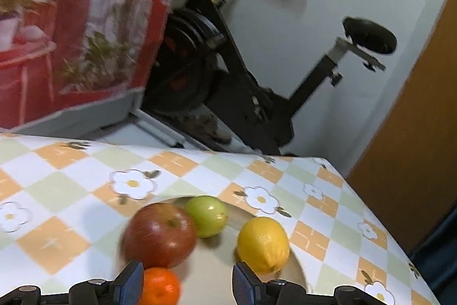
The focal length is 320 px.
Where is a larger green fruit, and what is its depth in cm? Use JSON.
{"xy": [208, 211], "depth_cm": 32.1}
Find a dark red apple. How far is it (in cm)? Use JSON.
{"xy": [159, 236], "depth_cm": 26.1}
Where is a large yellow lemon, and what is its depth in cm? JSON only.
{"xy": [261, 238], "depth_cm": 30.3}
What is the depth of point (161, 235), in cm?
26.2
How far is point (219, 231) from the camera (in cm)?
33.0
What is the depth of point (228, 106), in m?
1.272
